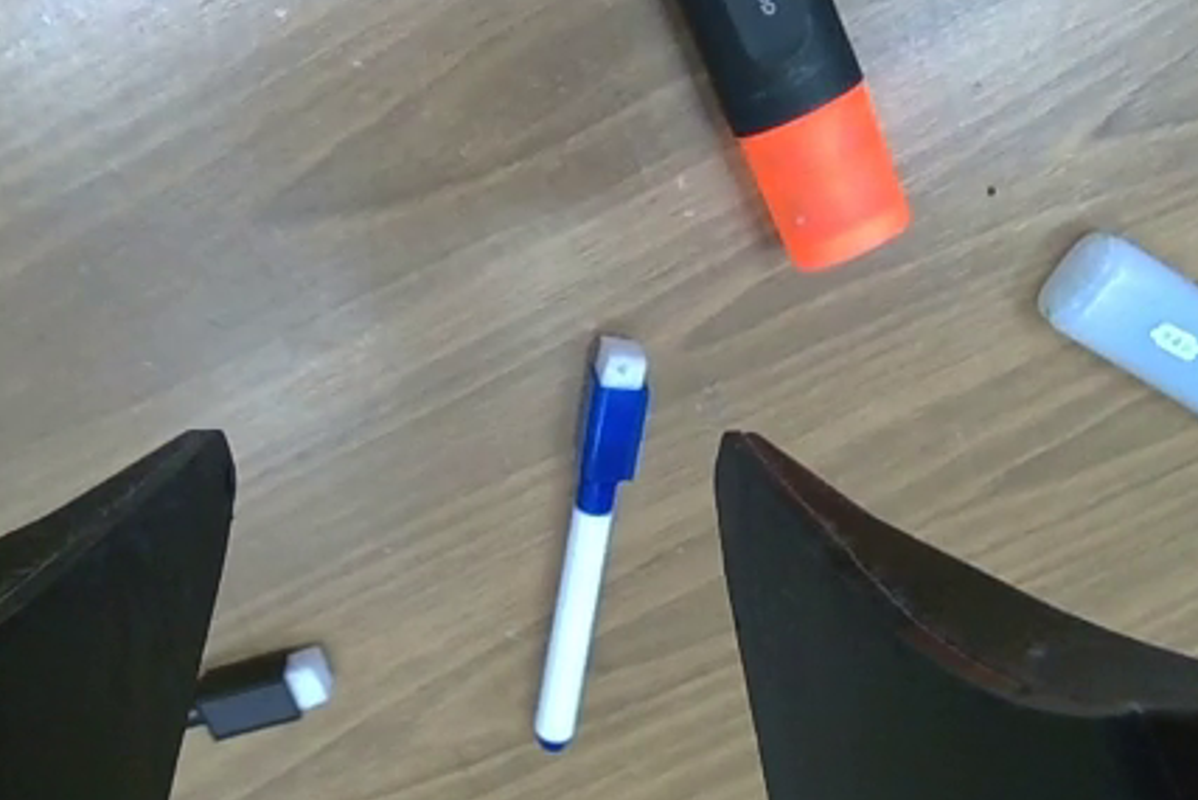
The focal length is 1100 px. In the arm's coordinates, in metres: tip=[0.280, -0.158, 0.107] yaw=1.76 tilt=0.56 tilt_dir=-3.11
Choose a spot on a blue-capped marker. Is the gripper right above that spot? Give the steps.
Blue-capped marker: pixel (613, 419)
Where the gripper would land: (448, 269)
Gap right in the picture ≈ 0.035 m
Gap up in the picture ≈ -0.032 m
Picture right, in the arm's axes = (cos(yaw), sin(yaw)) = (cos(1.76), sin(1.76)) = (-0.188, 0.982)
Picture up, in the arm's axes = (-sin(yaw), cos(yaw)) = (-0.982, -0.188)
Move = gap right × picture right + gap up × picture up = 0.035 × (-0.188, 0.982) + (-0.032) × (-0.982, -0.188) = (0.025, 0.040) m
New position = tip + move = (0.280, -0.158) + (0.025, 0.040) = (0.305, -0.118) m
Distance to move = √(0.025² + 0.040²) = 0.047 m
Lined up (within 0.02 m)? 0.047 ≥ 0.02, so no
